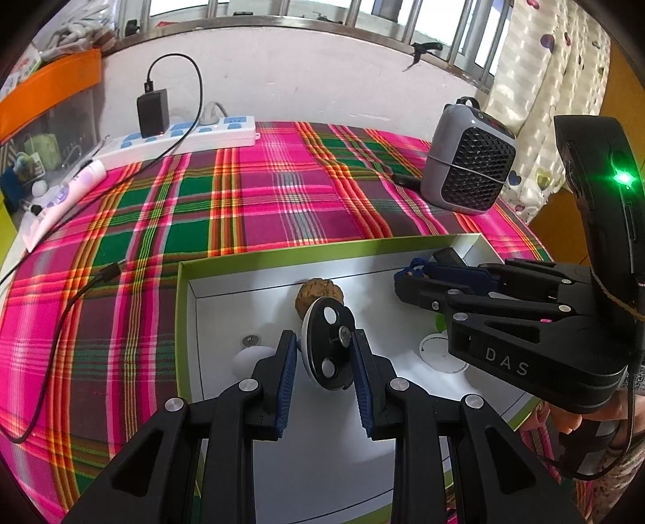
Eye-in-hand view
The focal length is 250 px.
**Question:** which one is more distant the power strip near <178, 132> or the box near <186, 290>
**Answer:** The power strip.

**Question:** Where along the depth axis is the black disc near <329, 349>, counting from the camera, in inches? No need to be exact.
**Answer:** 4 inches.

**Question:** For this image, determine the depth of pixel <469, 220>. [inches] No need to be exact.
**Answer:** 10 inches.

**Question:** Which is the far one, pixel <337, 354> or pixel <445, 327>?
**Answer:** Pixel <445, 327>.

